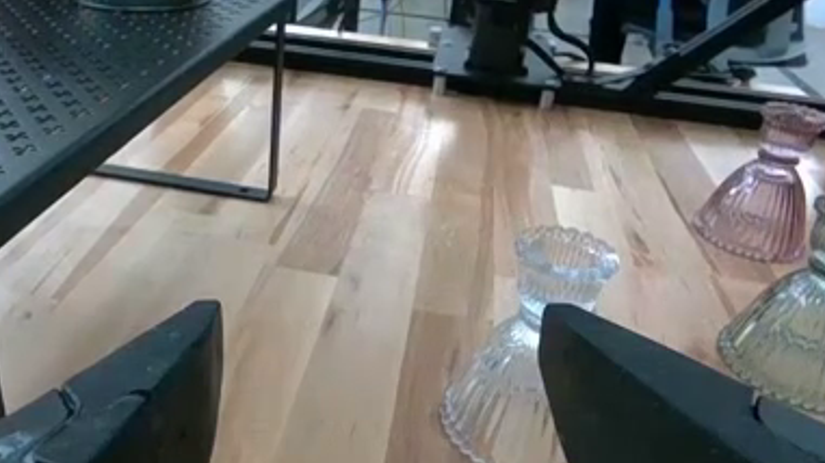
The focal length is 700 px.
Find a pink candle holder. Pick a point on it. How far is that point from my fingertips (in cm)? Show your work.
Where the fingertips would meet: at (391, 349), depth ≈ 11.0 cm
Pink candle holder: at (750, 219), depth ≈ 47.9 cm
Forward = object depth − fingertip depth = 47.9 − 11.0 = 36.9 cm
Right of the fingertips ≈ 28.1 cm
Down from the fingertips ≈ -2.4 cm
Straight-line distance = √(forward² + right² + down²) = √(36.9² + 28.1² + (-2.4)²) = 46.4 cm
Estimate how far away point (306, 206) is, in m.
0.494
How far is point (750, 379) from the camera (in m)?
0.355
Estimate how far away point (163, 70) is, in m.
0.298
